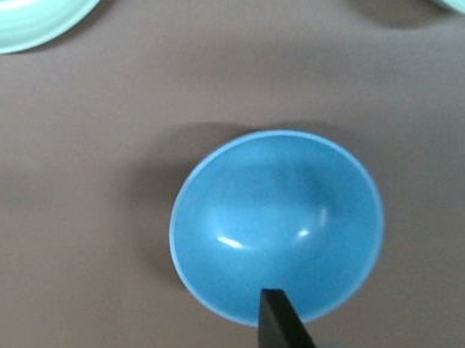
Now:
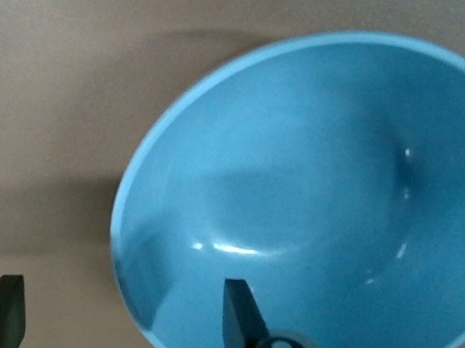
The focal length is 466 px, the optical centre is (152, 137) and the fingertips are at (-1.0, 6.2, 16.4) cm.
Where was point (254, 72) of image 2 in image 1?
[241, 147]
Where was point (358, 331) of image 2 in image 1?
[300, 287]
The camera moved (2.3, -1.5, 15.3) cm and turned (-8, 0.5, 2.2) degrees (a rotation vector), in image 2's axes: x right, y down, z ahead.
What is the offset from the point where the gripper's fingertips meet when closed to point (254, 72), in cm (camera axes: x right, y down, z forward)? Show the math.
Match in image 1: (241, 147)
Lens distortion: small, but the point shifts too little to triangulate reliably
Estimated depth ≈ 17.3 cm
Right of the camera = (x - centre x) × depth / focal length = (254 - 152) × 17.3 / 466 = 3.8 cm
Down from the camera = (y - centre y) × depth / focal length = (72 - 137) × 17.3 / 466 = -2.4 cm
From the fingertips = (right, down, depth) - fingertips = (3.8, -2.4, 17.3) - (-1.0, 6.2, 16.4) = (4.8, -8.6, 0.9) cm
Is that point where the fingertips would close? no
